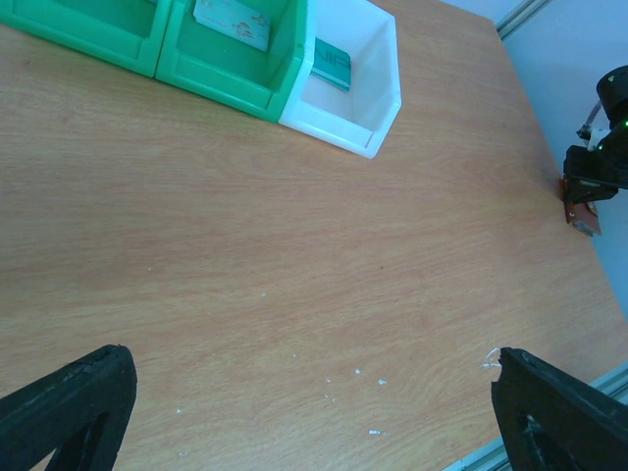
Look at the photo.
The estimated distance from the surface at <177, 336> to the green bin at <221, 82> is 23.8 cm.
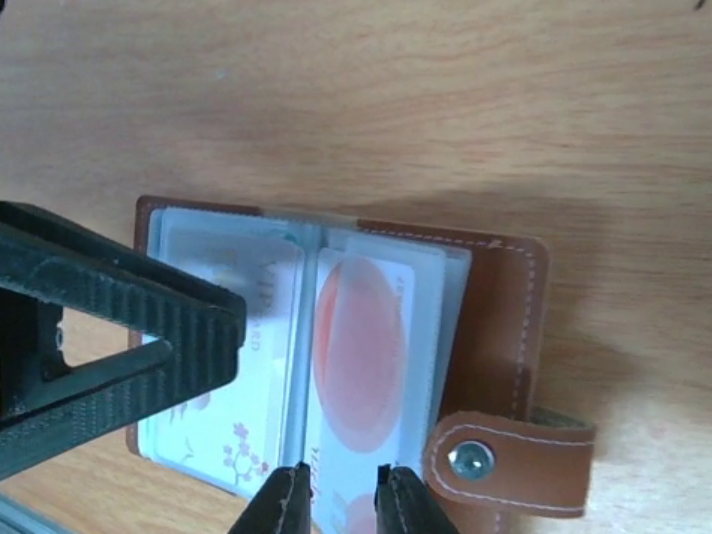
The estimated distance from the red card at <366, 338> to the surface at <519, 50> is 8.6 cm.
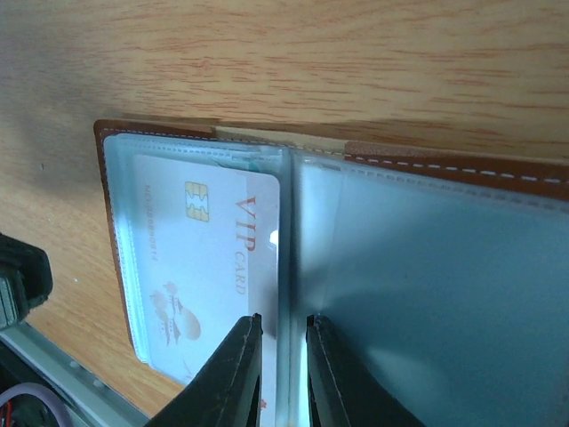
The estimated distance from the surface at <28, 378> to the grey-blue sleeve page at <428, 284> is 31.3 cm.
